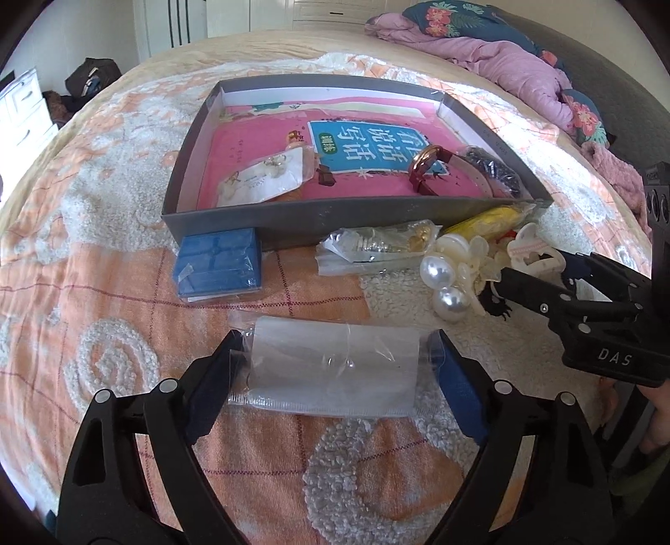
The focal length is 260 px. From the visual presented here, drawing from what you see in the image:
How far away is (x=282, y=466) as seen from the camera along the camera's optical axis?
83 millimetres

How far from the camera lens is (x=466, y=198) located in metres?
0.141

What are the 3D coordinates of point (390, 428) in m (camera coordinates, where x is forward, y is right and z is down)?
(0.099, 0.025, 0.073)

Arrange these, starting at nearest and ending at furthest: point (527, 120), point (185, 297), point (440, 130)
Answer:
point (185, 297) < point (440, 130) < point (527, 120)

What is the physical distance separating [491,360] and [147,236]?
0.229 metres

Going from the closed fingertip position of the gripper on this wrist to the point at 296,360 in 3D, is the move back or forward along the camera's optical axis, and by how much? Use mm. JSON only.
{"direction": "back", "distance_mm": 37}

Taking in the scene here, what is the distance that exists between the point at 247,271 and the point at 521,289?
5.74 inches

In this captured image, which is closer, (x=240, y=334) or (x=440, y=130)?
(x=240, y=334)

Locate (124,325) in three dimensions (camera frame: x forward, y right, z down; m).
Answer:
(0.102, -0.114, 0.031)

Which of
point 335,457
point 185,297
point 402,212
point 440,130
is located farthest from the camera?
point 440,130

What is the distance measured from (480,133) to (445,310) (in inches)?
9.85

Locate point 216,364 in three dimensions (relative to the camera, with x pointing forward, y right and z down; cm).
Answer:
(8.4, -4.4, 3.6)

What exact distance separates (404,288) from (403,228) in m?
0.034

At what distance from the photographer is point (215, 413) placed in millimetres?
76

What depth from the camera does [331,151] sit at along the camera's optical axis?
0.670 feet

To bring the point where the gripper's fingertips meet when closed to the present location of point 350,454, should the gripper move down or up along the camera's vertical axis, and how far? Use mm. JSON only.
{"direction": "down", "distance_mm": 46}

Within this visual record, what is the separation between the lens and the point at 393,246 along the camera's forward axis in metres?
0.131

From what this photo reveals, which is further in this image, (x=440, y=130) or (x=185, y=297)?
(x=440, y=130)

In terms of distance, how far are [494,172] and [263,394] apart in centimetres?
24.1

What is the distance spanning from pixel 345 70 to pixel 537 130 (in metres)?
0.417

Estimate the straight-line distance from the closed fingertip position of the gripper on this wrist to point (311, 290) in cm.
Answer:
2.6

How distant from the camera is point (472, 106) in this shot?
1.066ft

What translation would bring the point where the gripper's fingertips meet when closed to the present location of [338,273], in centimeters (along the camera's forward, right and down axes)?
(0.2, 0.2, -3.2)

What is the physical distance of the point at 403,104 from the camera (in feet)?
0.946

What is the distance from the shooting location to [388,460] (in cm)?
9.0

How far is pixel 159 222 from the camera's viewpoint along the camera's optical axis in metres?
0.150
